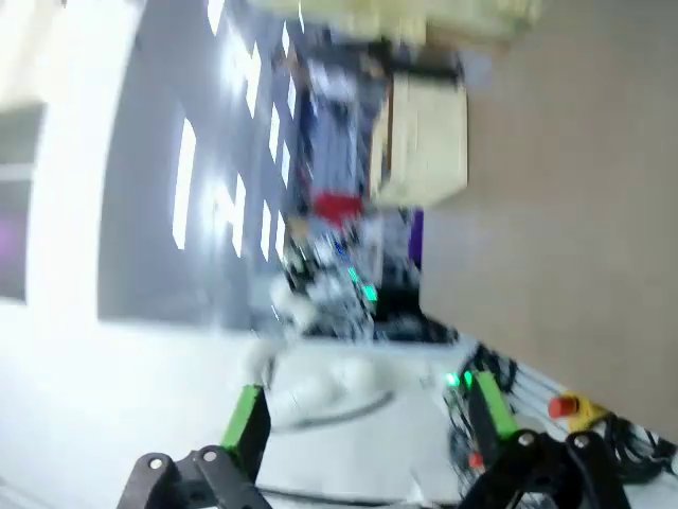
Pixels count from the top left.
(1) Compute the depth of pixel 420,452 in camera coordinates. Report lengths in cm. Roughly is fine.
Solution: Seen from the camera, pixel 420,452 lies at a depth of 205 cm.
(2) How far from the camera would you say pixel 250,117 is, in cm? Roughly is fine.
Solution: Seen from the camera, pixel 250,117 lies at a depth of 469 cm.
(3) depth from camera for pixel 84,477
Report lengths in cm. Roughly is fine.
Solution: Looking through the camera, pixel 84,477 is about 193 cm away.
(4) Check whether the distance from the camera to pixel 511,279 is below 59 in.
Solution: yes
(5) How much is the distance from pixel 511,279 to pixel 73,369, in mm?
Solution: Between pixel 511,279 and pixel 73,369, the distance is 2463 mm.
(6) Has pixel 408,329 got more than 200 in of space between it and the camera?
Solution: no
